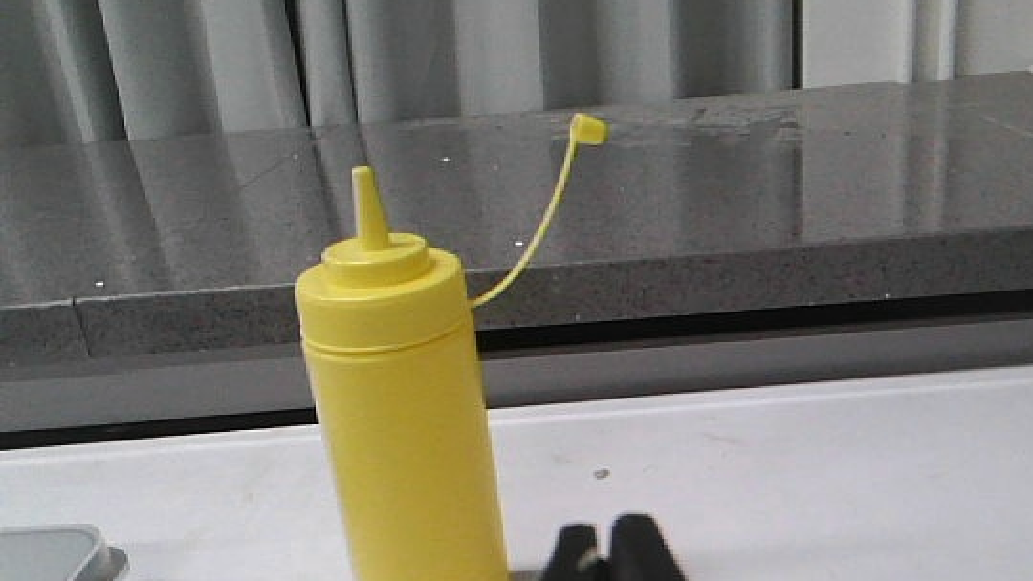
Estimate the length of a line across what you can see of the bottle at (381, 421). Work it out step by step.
Physical size ≈ 6.0 cm
Edge pixels: (323, 434), (482, 401)
Apparent size = √((482 - 323)² + (434 - 401)²) = 162 px
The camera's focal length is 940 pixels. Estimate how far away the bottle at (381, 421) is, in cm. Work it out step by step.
Distance from the camera = focal length × physical size / apparent size = 940 × 6.0 / 162 = 34.8 cm
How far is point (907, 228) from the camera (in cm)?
57.4
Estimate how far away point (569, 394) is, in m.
0.608
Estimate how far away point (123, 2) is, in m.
1.085
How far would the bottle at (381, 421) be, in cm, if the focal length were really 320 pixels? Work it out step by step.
Distance from the camera = focal length × physical size / apparent size = 320 × 6.0 / 162 = 11.9 cm
